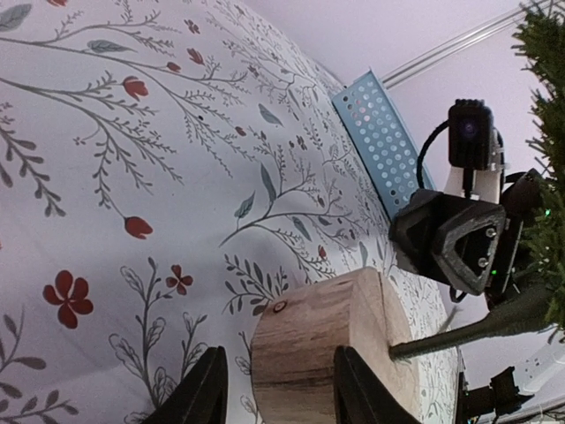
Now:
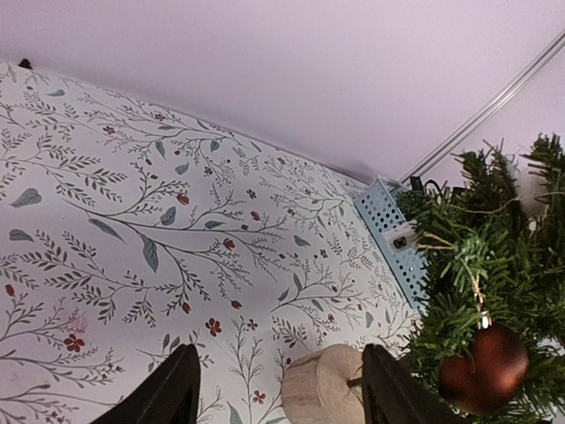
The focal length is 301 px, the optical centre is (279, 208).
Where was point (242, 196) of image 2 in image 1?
[175, 24]
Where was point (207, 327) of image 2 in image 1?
[50, 300]
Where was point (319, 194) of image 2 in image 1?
[288, 65]
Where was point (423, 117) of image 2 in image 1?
[418, 12]
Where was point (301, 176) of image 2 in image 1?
[265, 36]
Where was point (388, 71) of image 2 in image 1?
out of view
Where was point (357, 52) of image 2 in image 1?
out of view
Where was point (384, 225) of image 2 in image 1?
[368, 124]
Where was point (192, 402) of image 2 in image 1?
on the gripper
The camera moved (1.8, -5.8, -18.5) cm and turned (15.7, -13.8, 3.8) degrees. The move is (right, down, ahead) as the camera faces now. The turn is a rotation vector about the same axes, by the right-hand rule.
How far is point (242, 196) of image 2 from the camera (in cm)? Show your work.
Same point in image 1: (175, 24)
Lens distortion: too large to triangulate
Depth by eye ≈ 41.1 cm
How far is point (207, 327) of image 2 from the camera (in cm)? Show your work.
Same point in image 1: (50, 300)
Lens distortion: too large to triangulate
Depth by eye ≈ 25.7 cm
